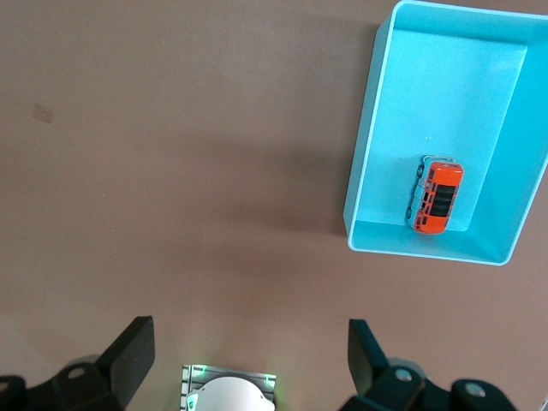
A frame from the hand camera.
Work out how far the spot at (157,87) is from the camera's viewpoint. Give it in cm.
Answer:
50.1 centimeters
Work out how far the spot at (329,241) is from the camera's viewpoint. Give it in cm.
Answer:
58.1 centimeters
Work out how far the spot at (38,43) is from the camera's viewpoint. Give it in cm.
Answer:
48.3 centimeters
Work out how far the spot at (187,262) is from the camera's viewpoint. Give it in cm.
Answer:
59.7 centimeters
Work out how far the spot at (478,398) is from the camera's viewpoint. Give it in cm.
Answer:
9.2 centimeters
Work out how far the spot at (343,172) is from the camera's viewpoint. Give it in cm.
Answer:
54.2 centimeters
